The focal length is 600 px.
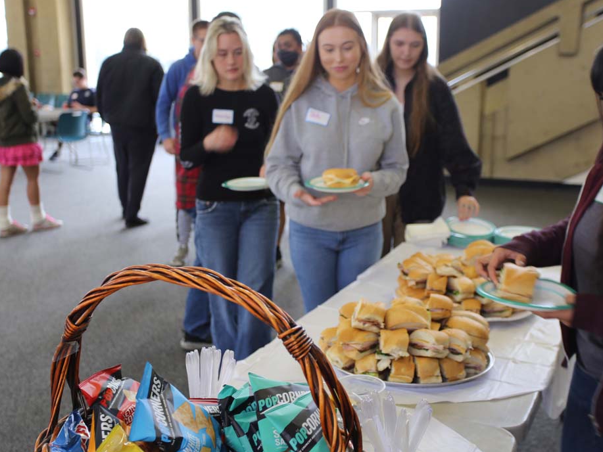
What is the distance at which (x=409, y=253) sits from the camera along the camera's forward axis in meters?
2.06

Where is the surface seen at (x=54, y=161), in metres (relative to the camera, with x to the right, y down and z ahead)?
(-3.52, -0.92, 8.73)

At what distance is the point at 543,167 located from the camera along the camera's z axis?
6.73 meters

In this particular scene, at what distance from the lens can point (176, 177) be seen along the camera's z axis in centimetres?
351

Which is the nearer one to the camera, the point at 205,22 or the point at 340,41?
the point at 340,41

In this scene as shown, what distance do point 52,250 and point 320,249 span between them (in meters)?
3.19

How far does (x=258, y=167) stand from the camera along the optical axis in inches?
90.2

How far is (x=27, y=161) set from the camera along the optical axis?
474 cm

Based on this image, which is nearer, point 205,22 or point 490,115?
point 205,22

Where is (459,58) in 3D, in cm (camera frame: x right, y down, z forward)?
(185, -197, 696)

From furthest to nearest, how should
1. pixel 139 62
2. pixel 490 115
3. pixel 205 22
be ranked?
1. pixel 490 115
2. pixel 139 62
3. pixel 205 22

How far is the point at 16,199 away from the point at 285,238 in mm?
3067

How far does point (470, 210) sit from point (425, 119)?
457 mm

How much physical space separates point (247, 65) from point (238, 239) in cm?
65

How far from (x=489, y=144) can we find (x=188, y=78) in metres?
4.44

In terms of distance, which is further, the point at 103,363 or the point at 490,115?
the point at 490,115

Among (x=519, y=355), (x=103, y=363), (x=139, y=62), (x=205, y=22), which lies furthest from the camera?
(x=139, y=62)

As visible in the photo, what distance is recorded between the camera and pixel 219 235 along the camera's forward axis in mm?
2204

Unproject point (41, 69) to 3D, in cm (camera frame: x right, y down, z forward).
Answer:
(-465, -280, 1096)

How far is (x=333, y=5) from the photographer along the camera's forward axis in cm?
931

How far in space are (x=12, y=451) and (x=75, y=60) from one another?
413 inches

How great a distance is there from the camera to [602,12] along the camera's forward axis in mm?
6399

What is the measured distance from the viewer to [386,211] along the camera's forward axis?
264 cm
